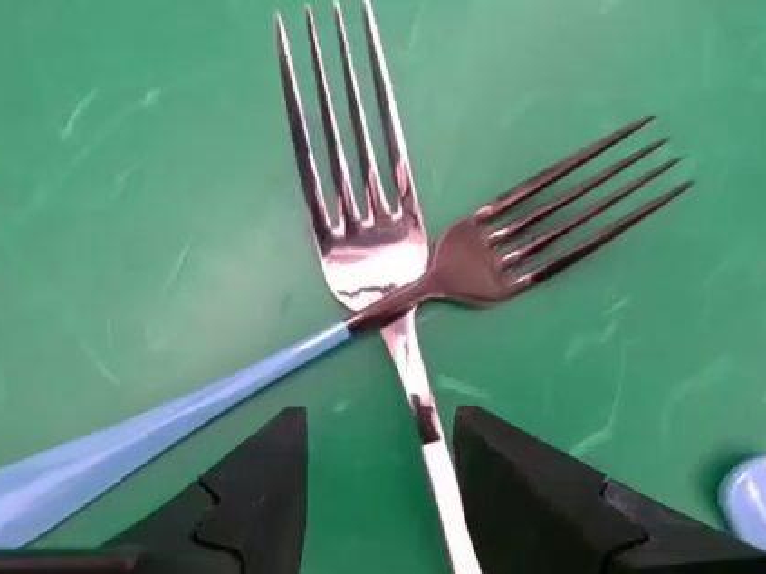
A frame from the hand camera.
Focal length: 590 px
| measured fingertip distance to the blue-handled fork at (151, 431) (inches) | 2.3 |
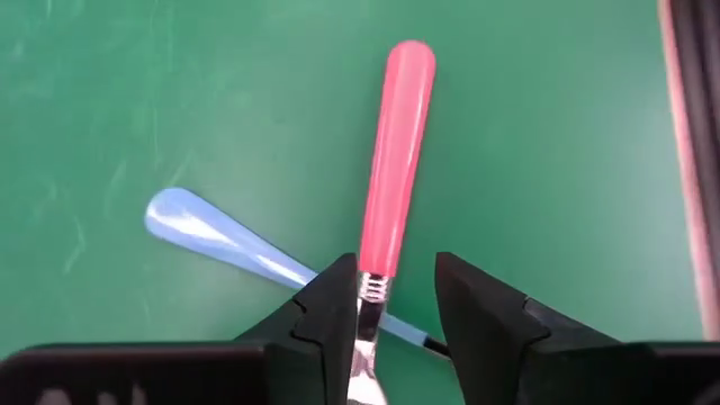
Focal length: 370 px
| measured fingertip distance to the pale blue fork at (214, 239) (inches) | 2.8 |
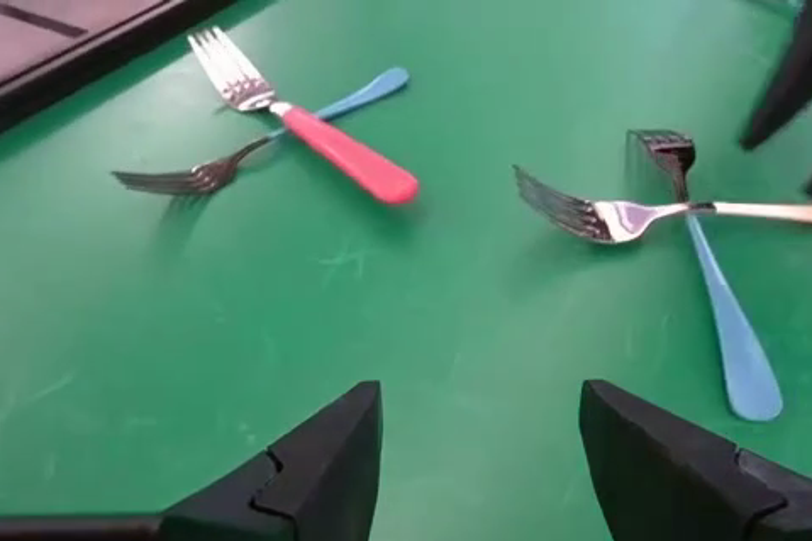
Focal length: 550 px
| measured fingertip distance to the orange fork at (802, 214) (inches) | 8.8 |
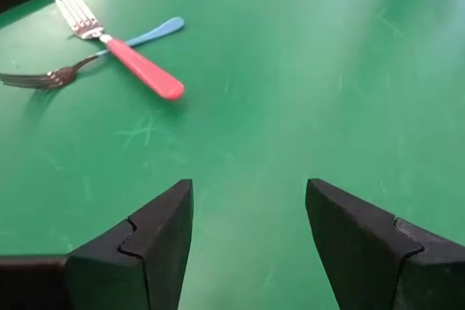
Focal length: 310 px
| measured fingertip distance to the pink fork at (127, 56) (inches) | 7.8 |
